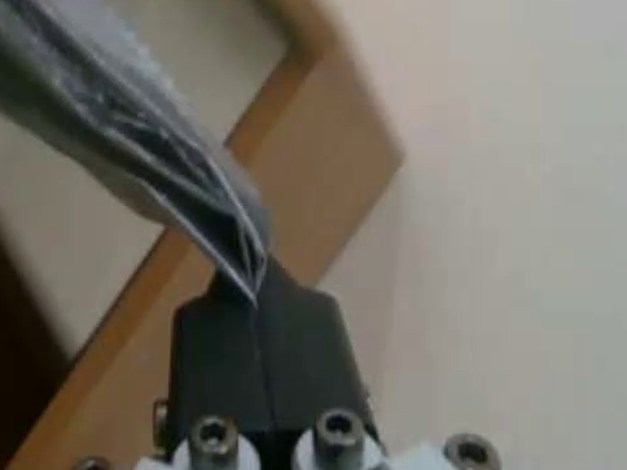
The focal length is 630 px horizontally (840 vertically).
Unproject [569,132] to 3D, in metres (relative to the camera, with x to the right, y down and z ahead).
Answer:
(0.203, -0.063, 0.552)

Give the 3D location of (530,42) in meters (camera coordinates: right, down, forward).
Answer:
(0.177, -0.121, 0.560)

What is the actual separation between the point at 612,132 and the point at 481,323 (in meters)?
0.152

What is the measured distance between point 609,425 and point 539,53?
0.752ft

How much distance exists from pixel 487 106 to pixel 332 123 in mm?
275

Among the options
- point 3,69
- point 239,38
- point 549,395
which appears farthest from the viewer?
point 549,395

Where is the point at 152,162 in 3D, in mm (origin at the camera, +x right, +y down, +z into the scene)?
(-31, -11, 119)

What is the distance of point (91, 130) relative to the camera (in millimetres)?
114

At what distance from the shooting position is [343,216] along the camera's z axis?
0.501 m

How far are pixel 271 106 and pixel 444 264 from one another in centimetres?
33.6

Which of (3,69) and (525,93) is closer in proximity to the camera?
(3,69)

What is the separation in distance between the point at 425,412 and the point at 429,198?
138 mm

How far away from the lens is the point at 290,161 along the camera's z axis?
312 mm

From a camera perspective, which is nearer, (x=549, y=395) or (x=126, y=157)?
(x=126, y=157)

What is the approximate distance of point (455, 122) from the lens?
570 millimetres

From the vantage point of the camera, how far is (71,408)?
0.928 feet

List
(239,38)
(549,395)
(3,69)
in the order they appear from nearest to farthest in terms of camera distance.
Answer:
(3,69) → (239,38) → (549,395)

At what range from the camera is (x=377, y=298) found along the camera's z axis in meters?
0.578

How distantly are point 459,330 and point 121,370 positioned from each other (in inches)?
13.53

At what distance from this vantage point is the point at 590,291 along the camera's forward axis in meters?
0.543

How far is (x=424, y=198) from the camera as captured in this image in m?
0.573

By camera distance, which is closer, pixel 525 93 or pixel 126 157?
pixel 126 157

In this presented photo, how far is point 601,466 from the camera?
53.7 cm
